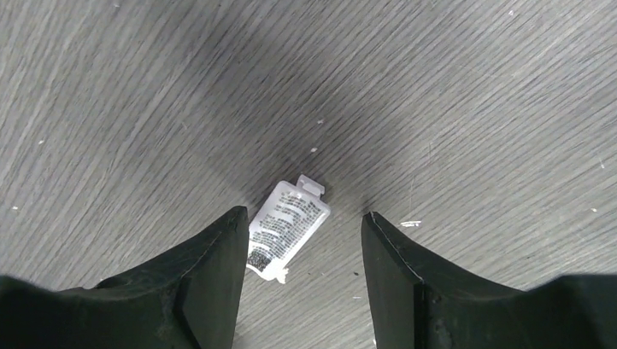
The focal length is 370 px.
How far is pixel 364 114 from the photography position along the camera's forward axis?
134mm

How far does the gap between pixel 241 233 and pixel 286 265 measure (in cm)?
5.0

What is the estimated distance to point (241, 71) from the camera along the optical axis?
0.434 ft

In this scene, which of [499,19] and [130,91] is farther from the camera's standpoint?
[130,91]

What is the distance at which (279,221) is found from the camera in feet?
0.510

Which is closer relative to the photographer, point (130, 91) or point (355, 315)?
point (130, 91)

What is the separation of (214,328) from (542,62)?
12.9 centimetres

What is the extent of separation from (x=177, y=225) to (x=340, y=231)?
2.93 inches

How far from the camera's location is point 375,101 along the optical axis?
0.432 feet

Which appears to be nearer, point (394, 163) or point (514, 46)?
point (514, 46)

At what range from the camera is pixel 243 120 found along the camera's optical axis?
0.141m

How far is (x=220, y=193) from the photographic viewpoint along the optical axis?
158 mm

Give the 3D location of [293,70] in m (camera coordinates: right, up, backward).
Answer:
(-0.005, 0.037, -0.130)

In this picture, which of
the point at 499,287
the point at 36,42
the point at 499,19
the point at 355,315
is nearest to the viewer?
the point at 499,287

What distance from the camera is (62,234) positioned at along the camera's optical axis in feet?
0.593

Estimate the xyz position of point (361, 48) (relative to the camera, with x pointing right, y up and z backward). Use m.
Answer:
(0.018, 0.042, -0.124)

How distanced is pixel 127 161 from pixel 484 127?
142mm

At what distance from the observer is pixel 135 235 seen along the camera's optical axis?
0.575ft

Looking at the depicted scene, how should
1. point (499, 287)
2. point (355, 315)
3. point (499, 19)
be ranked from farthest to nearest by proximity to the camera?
1. point (355, 315)
2. point (499, 19)
3. point (499, 287)

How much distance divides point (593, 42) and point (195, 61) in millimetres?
131

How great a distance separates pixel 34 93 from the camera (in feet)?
0.482

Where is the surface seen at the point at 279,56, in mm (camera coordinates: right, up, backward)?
(-10, 41, -128)

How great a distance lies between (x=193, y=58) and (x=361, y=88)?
61 millimetres
